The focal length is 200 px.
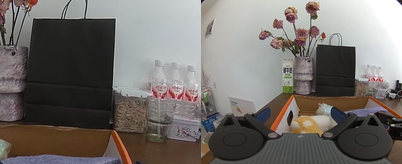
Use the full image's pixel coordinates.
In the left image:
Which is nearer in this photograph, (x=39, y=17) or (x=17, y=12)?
(x=17, y=12)

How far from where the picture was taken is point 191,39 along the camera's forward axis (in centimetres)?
68.6

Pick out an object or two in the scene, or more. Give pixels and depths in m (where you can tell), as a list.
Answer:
- glass [159,118]
- purple knitted cloth [60,162]: 0.208 m
- seed jar [129,113]: 0.588 m
- black paper bag [71,71]: 0.582 m

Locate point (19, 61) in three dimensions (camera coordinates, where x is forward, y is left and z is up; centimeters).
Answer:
(58.9, 25.0, 7.1)

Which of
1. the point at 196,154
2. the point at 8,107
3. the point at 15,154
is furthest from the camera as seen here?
the point at 8,107

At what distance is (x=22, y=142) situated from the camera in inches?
13.44

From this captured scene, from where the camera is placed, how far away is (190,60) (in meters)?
0.690

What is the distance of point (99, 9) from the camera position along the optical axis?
26.77 inches

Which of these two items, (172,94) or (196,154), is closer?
(196,154)

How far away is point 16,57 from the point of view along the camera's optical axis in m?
0.581

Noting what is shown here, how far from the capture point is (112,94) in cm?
58.5

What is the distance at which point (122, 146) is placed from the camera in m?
0.273

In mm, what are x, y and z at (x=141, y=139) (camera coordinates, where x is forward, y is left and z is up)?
(543, -121, -158)

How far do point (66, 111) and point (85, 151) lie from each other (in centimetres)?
24.4

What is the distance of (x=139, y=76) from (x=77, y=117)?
0.267m

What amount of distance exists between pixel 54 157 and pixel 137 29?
0.562 meters

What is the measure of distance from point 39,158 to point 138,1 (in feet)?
2.066

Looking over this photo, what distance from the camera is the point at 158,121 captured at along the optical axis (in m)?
0.529
